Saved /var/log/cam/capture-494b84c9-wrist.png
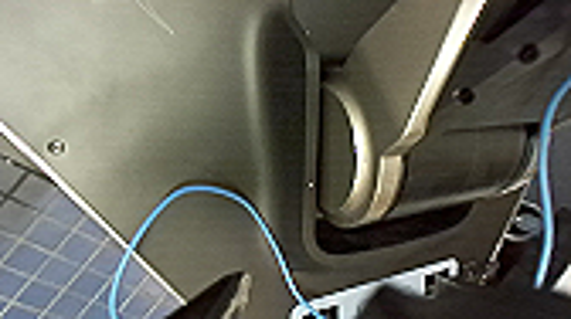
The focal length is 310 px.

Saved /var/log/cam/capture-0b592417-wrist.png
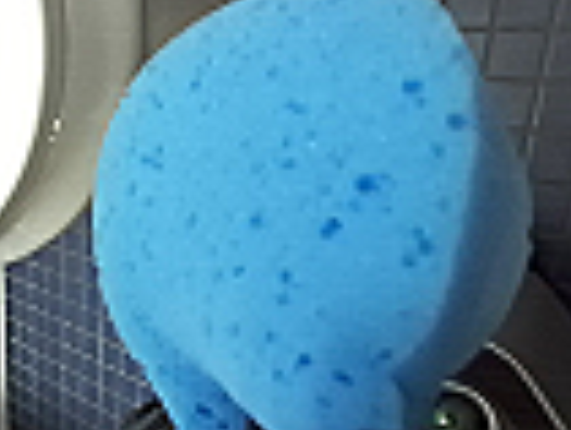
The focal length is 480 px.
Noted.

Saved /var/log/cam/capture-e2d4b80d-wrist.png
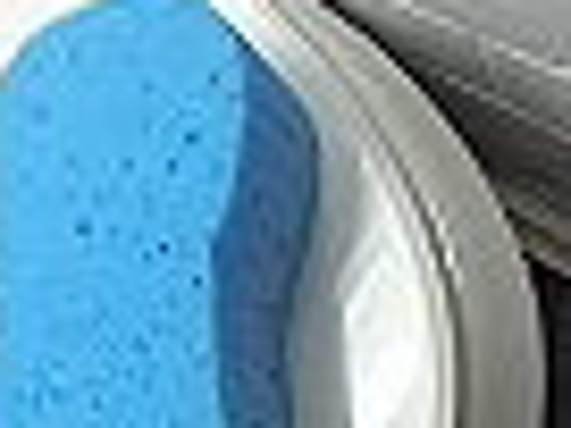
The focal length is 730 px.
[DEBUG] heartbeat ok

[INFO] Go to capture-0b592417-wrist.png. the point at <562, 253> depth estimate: 54.7 cm
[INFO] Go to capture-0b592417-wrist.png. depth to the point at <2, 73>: 25.0 cm
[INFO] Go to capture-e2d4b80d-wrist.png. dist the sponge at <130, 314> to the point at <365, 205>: 9.5 cm
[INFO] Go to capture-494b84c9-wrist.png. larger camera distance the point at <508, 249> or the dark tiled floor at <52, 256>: The point at <508, 249>
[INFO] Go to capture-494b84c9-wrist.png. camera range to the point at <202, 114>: 24.1 cm
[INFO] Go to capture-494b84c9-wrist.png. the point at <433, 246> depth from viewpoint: 34.9 cm
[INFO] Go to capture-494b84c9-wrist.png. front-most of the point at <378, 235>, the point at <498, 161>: The point at <498, 161>
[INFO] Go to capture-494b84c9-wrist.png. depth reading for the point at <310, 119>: 23.1 cm
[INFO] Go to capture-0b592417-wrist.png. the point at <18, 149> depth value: 26.3 cm
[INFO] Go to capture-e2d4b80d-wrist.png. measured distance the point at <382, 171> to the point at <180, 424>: 11.8 cm
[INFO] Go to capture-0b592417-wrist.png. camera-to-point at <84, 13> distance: 24.8 cm
